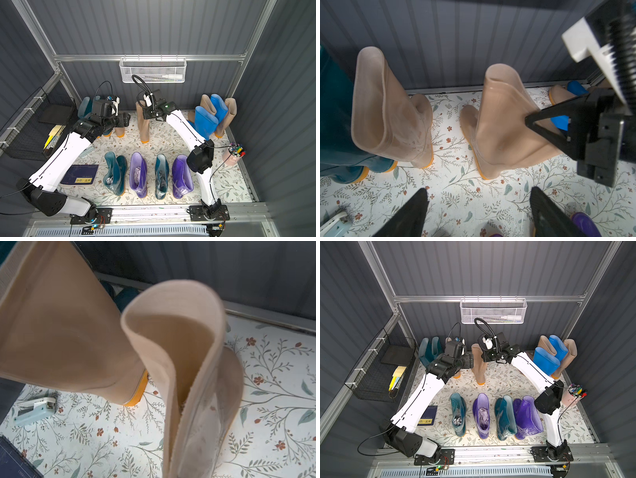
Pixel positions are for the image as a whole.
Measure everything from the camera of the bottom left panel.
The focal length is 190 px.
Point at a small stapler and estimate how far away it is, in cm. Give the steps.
Position in the image: (35, 409)
Opposite edges: (32, 399), (37, 420)
Size in the image = √((37 - 32)² + (420 - 399)²) = 22 px
Physical size ≈ 4.9 cm
Distance from the camera = focal length · physical size / size in the image = 190 · 4.9 / 22 = 42.3 cm
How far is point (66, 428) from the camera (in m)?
0.435
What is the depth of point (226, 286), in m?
0.398
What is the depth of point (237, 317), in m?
0.392
